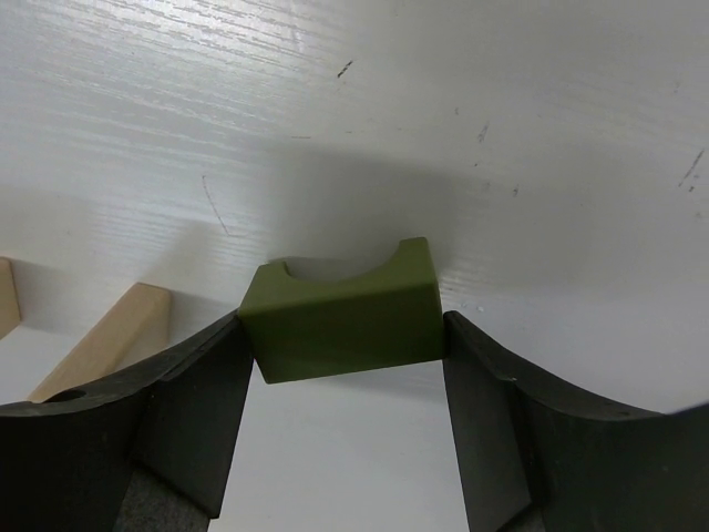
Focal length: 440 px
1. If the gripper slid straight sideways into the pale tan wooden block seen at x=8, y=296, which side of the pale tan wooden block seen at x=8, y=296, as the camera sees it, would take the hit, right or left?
right
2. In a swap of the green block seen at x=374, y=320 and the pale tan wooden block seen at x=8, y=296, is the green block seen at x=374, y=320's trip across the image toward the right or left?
left
